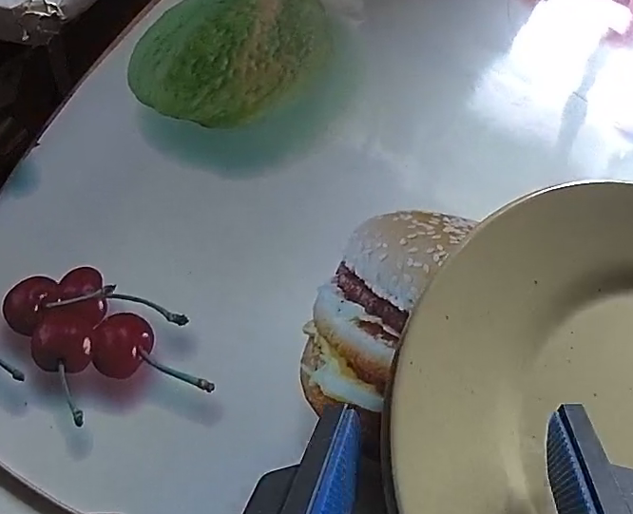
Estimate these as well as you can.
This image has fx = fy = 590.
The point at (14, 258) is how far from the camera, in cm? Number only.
16.1
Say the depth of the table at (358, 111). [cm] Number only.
19.6
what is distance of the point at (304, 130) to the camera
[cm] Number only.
19.0
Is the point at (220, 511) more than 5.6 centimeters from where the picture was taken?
Yes.
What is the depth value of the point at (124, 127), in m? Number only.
0.186
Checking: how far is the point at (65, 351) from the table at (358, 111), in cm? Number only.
12.1
